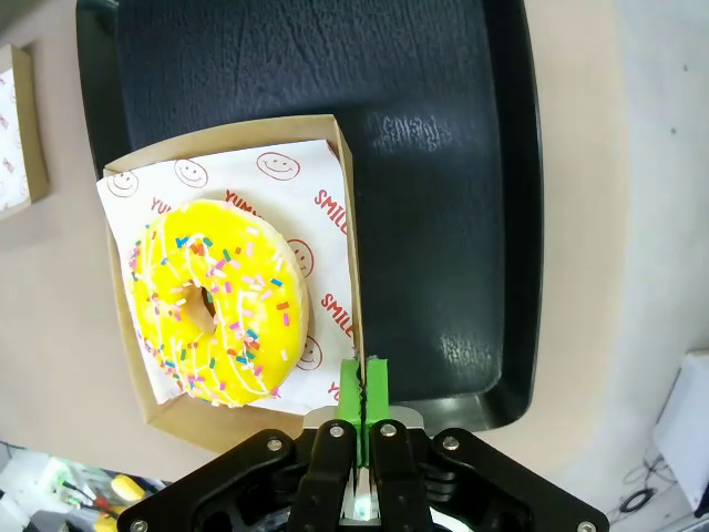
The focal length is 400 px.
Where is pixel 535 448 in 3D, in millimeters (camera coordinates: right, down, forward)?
(171, 165, 331)

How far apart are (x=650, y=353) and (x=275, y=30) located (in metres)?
1.658

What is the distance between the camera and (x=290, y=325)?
14.1cm

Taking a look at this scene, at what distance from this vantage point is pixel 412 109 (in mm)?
229

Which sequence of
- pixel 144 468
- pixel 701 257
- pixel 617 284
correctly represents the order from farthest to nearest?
pixel 701 257, pixel 144 468, pixel 617 284

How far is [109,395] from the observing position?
353 mm

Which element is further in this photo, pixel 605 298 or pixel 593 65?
pixel 605 298

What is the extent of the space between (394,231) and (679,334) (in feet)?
5.257

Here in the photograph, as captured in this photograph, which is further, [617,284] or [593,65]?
[617,284]

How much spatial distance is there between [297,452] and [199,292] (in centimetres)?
8.5

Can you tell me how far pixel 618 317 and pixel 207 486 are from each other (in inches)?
12.32

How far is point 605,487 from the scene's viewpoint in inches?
61.70

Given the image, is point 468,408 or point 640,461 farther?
point 640,461

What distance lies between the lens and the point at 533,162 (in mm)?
214

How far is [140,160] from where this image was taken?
15.2 cm

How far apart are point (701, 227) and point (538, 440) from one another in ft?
4.412

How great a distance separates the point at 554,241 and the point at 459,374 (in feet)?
0.404

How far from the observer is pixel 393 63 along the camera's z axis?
219mm

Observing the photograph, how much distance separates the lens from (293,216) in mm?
140

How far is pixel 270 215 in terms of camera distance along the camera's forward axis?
0.142 m

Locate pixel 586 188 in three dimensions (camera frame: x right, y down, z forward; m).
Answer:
(0.159, -0.059, 0.240)

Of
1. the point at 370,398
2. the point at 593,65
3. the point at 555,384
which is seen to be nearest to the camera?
the point at 370,398

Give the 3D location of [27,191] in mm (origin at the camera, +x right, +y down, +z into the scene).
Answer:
(-276, -70, 252)
